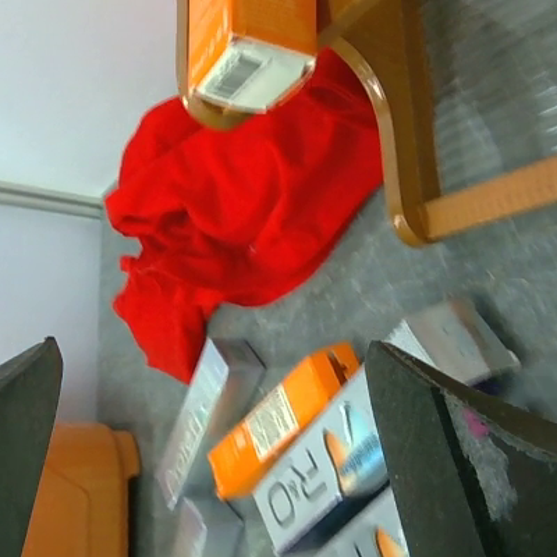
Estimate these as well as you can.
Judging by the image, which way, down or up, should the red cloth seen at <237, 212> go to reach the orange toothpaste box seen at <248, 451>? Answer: down
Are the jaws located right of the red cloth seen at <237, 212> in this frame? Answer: Nope.
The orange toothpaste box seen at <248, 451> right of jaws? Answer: Yep.
